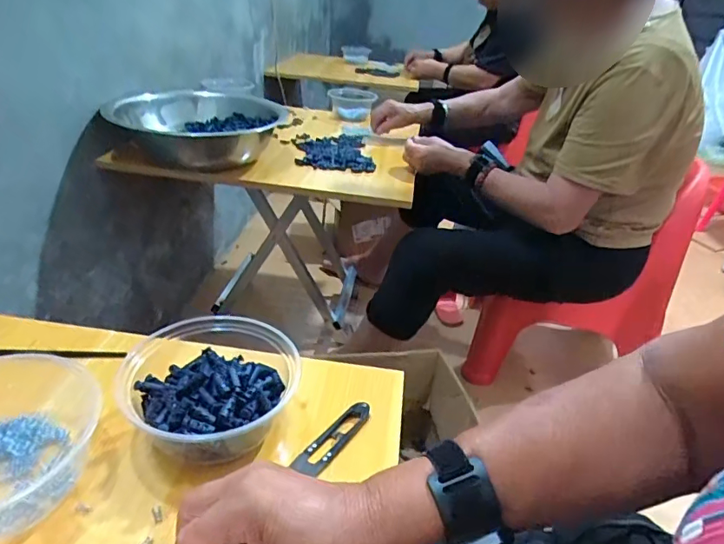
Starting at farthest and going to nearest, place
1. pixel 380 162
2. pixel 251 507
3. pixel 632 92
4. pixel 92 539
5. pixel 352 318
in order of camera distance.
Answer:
pixel 352 318
pixel 380 162
pixel 632 92
pixel 92 539
pixel 251 507

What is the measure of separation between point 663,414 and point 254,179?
73.2 centimetres

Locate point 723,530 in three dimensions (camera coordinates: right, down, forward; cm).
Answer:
(14.1, 10.1, 19.4)

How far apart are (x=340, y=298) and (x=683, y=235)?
33.57 inches

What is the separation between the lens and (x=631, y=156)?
0.821 metres

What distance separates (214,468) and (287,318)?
101.9cm

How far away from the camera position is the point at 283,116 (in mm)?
1007

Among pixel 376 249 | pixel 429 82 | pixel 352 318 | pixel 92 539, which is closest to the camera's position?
pixel 92 539

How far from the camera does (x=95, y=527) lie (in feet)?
1.093

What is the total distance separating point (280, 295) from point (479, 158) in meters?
0.721

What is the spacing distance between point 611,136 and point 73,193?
0.918 meters

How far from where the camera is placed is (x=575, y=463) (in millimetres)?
296

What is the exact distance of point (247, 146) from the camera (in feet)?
3.185

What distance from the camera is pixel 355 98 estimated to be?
1246mm

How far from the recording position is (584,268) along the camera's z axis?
977mm

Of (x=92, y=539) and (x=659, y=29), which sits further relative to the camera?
(x=659, y=29)

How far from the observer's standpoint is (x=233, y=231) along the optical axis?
5.870 feet

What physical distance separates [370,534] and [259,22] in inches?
62.98

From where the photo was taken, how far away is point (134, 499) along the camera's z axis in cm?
35.5

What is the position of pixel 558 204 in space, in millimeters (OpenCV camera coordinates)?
(357, -122, 902)

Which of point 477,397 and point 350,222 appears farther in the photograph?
point 350,222

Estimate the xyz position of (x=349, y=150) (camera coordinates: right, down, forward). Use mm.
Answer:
(-26, -254, 1039)

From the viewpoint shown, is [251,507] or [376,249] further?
[376,249]
